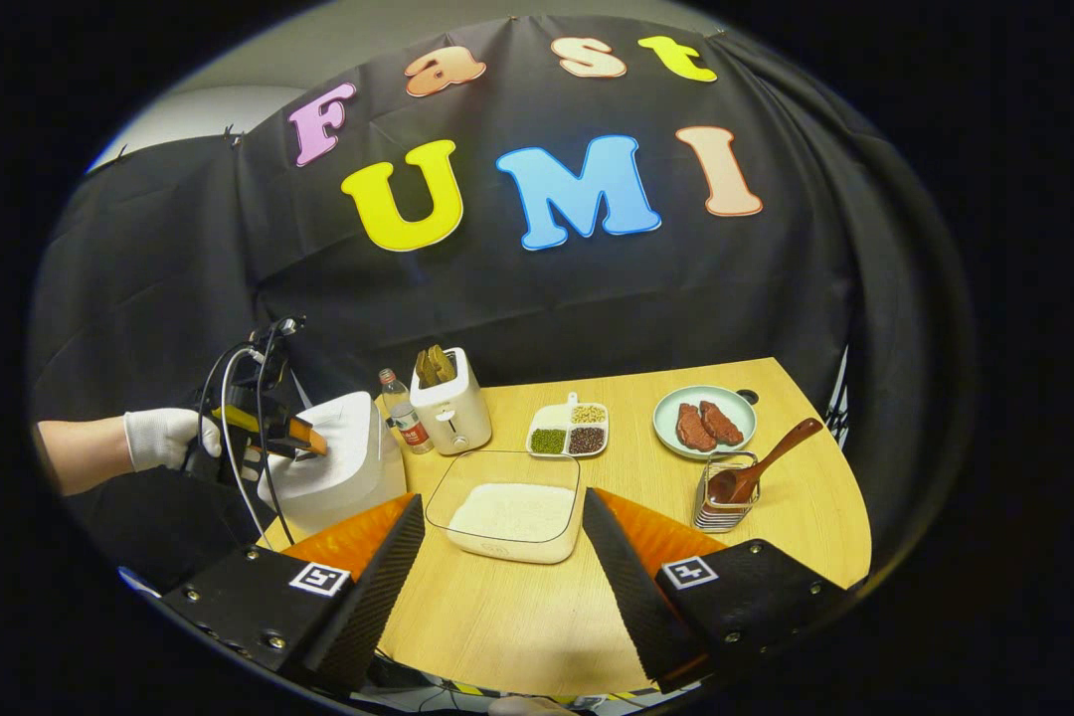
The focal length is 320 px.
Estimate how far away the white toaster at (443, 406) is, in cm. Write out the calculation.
True span ≈ 12.9 cm
Opposite edges: (419, 417), (480, 390)
Span in the image = √((480 − 419)² + (417 − 390)²) = 67 px
Distance = focal length × true span ÷ span in the image = 320 × 12.9 ÷ 67 = 61.6 cm
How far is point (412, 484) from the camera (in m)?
0.577
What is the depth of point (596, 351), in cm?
82.8
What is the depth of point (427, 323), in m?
0.864
